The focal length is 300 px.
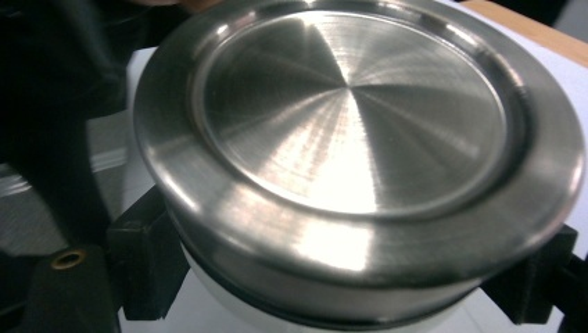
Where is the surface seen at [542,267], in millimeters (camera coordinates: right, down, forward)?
(52, 21, 63)

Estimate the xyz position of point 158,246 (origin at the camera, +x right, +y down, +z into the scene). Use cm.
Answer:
(-2.9, 1.7, 6.5)

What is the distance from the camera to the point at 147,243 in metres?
0.062

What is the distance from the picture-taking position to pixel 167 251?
6.9cm

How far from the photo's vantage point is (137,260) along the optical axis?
63mm

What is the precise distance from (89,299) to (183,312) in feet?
0.513

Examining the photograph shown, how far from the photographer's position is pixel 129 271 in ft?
0.211

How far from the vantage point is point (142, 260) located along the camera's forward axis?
6.3cm

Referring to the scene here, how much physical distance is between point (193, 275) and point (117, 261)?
152 millimetres

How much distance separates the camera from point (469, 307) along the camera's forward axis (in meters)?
0.181

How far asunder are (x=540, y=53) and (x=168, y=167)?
48.2cm

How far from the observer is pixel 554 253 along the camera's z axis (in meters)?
0.061

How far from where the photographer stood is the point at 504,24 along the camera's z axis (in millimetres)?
468

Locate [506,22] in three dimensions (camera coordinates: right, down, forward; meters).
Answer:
(0.336, -0.226, 0.472)

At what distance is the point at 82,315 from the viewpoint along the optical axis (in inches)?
1.89
